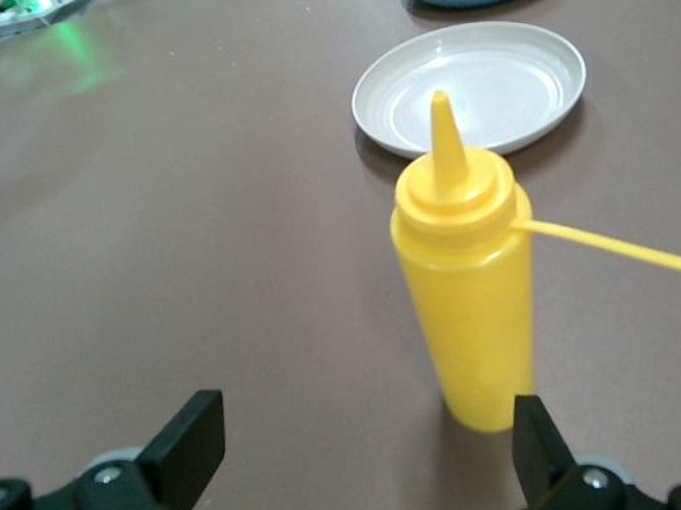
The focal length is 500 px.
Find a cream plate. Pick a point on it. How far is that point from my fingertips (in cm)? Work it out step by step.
Where the fingertips would meet: at (373, 404), depth ≈ 16.4 cm
Cream plate: at (511, 76), depth ≈ 44.7 cm
Forward = object depth − fingertip depth = 44.7 − 16.4 = 28.3 cm
Right of the fingertips ≈ 10.7 cm
Down from the fingertips ≈ -19.4 cm
Distance = √(forward² + right² + down²) = √(28.3² + 10.7² + (-19.4)²) = 35.9 cm
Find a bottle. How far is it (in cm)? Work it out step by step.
Location: (463, 253)
Edges: (400, 262), (530, 260)
Span in the image = √((530 − 400)² + (262 − 260)²) = 130 px
Actual span ≈ 4.3 cm
Distance from the camera = focal length × actual span / span in the image = 500 × 4.3 / 130 = 16.5 cm
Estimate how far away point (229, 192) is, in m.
0.428
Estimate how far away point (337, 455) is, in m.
0.258
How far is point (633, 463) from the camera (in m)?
0.228
